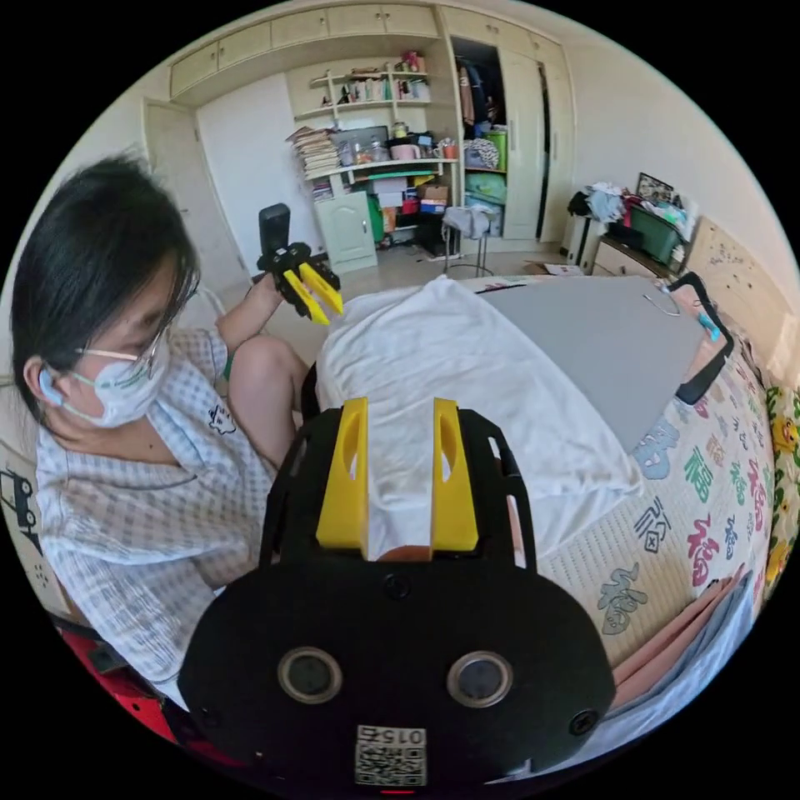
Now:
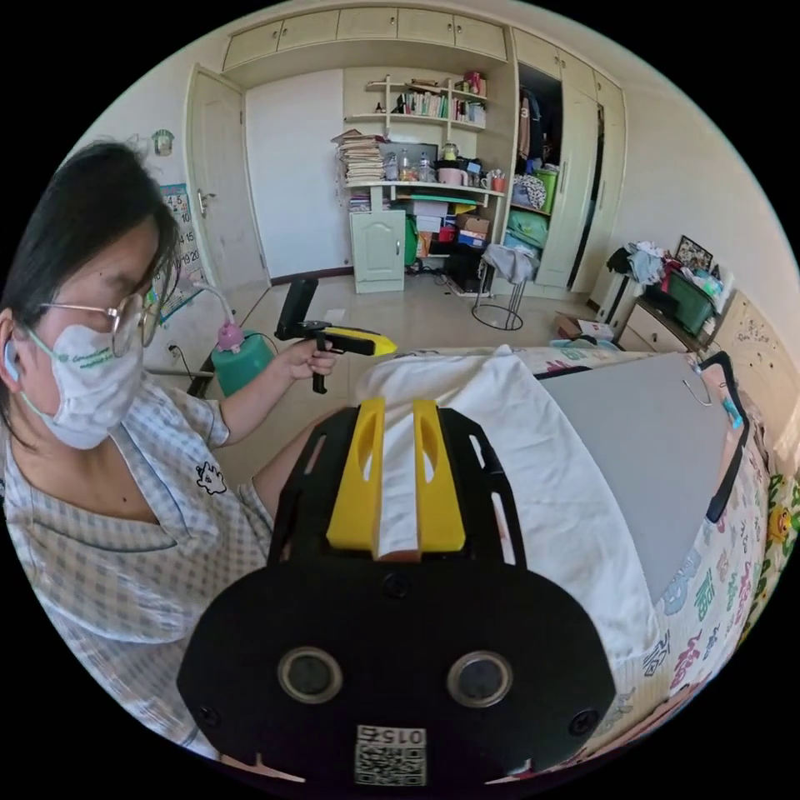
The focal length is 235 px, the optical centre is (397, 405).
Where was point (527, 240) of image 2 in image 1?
[488, 199]
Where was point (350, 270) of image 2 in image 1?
[324, 255]
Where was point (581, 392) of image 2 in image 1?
[516, 302]
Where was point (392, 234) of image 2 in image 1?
[358, 215]
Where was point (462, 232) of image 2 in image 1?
[423, 201]
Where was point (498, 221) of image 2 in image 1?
[456, 185]
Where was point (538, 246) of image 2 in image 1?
[500, 203]
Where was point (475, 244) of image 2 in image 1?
[437, 211]
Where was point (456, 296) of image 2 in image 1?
[427, 262]
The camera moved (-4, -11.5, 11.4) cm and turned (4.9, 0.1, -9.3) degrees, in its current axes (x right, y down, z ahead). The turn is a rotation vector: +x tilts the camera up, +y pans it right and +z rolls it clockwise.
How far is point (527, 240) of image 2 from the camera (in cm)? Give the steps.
In image 1: (488, 199)
Lens distortion: too large to triangulate
Estimated depth ≈ 144.9 cm
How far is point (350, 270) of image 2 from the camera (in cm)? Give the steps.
In image 1: (324, 255)
Lens distortion: too large to triangulate
Estimated depth ≈ 202.8 cm
